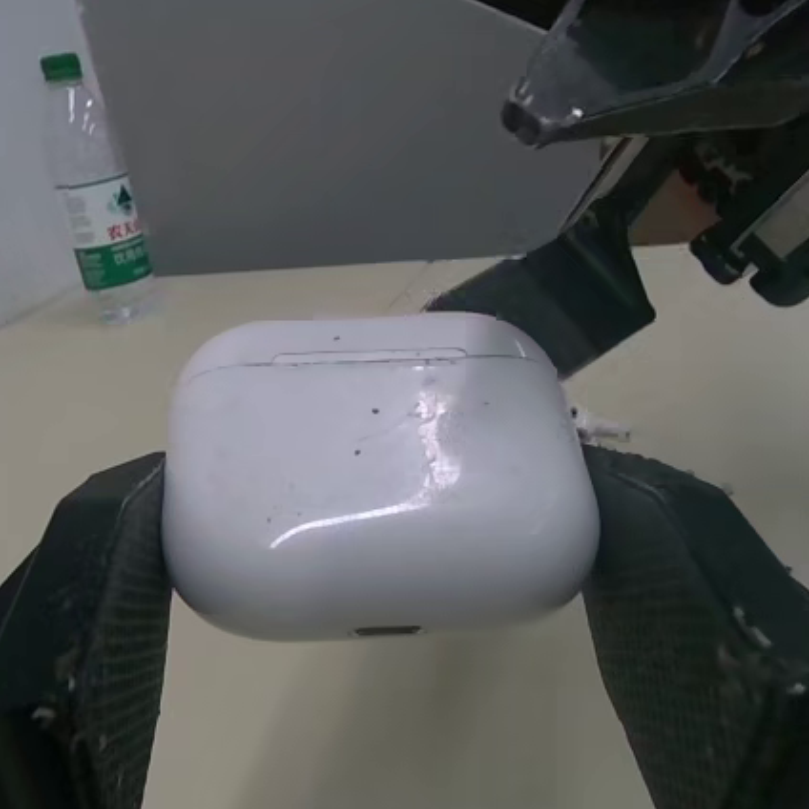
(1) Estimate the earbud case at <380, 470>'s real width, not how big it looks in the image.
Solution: 4.9 cm
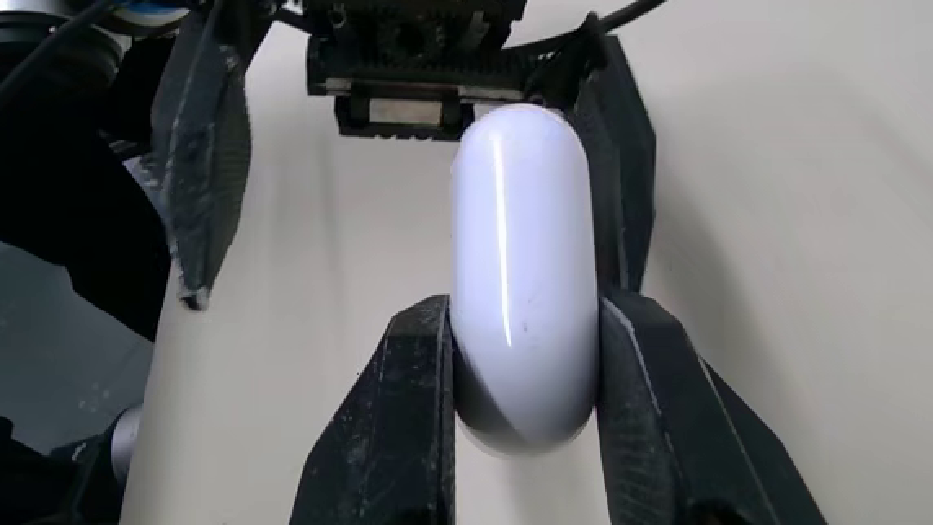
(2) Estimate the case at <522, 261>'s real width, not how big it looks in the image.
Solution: 2.0 cm
